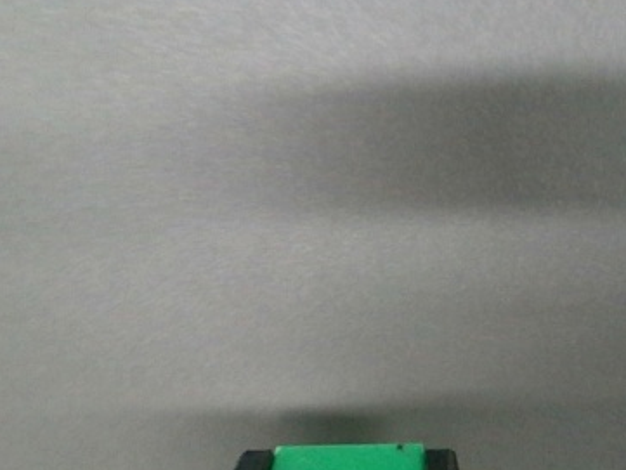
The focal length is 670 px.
- Looking at this photo, what's the depth of the spot at (507, 333)?
- About 6 inches.
- depth of the spot at (333, 269)
- About 6 inches.
- In this photo, does the spot at (547, 70) lie less than 3 inches from the point the shot was taken from?
- No.
- Of the spot at (80, 465) and the spot at (323, 224), which sits deeper in the scene?
- The spot at (80, 465).
- Need to know how much deeper the spot at (172, 345) is than the spot at (488, 176).
- About 1 inch.
- How long would a straight line from the spot at (507, 333) to the spot at (80, 465) be?
- About 5 inches.
